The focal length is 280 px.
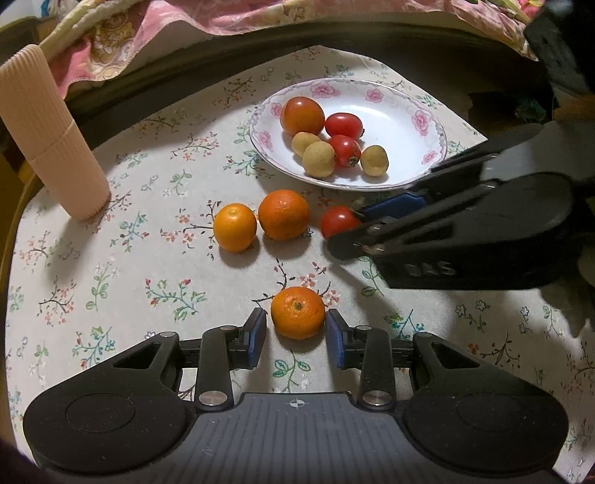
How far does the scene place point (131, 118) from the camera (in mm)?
276

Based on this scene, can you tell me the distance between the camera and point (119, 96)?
0.852 ft

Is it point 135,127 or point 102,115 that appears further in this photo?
point 135,127

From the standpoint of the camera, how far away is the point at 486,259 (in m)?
0.069

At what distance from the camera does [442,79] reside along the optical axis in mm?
480

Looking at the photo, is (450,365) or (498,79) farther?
(498,79)

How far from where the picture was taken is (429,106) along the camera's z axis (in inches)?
11.75

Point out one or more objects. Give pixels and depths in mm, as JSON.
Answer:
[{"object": "dimpled orange", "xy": [298, 312], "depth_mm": 152}, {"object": "flowered tablecloth", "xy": [112, 283], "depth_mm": 190}]

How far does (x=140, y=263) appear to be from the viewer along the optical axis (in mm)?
200

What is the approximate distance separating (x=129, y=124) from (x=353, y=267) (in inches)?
12.43

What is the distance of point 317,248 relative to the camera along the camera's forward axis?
0.661ft

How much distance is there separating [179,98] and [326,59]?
0.679 feet

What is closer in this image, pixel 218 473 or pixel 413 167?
pixel 218 473

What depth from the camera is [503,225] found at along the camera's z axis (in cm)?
6.8

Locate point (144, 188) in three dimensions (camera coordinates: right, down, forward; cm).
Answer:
(-15.4, -6.2, 24.5)

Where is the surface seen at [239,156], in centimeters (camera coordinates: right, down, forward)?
(-5.6, -9.3, 26.0)

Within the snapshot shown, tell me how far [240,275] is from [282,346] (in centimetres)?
5.9

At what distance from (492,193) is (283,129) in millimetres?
217
